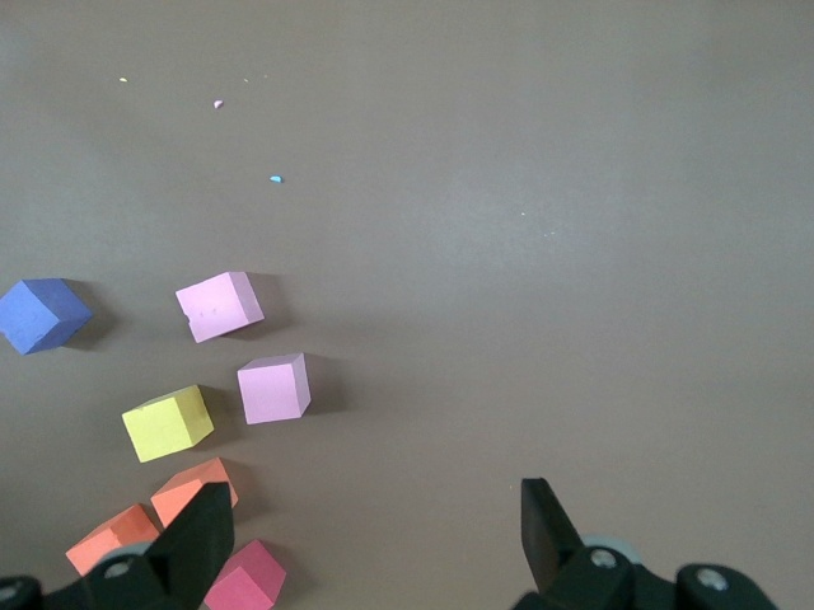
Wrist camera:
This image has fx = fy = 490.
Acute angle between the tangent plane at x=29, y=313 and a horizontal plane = 1 degree
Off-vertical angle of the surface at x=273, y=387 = 90 degrees
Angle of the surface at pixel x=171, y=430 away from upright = 89 degrees
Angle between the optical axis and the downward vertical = 5 degrees
